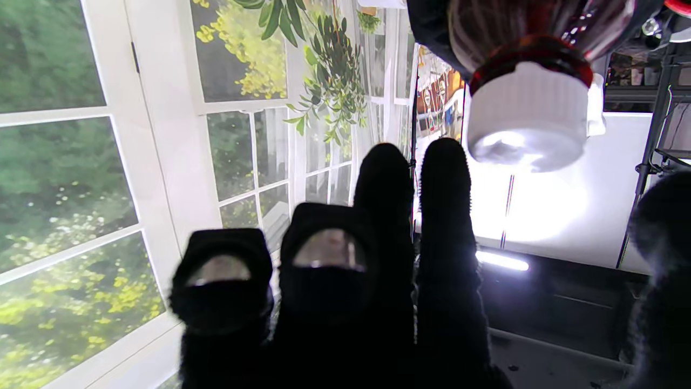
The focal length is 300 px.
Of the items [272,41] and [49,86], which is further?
[272,41]

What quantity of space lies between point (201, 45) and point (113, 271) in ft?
1.20

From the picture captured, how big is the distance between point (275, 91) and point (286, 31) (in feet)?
0.40

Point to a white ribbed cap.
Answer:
[526,115]

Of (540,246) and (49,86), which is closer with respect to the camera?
(49,86)

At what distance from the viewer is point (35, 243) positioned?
34.5cm

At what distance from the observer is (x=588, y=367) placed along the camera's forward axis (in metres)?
2.48

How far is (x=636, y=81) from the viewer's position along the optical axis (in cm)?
238.5

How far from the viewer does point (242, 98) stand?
1.784ft

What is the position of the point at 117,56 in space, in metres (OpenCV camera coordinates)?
(-0.302, -0.173, 0.374)

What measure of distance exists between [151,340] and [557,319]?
3505 mm

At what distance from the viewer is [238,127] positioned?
0.55 meters

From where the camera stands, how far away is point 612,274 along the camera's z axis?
113.69 inches

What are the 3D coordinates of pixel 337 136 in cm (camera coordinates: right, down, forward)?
(-4.5, -16.2, 85.7)

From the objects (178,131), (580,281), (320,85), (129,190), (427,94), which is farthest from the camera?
(580,281)

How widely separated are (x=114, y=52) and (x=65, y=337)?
0.38 meters

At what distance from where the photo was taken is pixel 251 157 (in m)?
0.60

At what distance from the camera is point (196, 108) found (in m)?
0.47
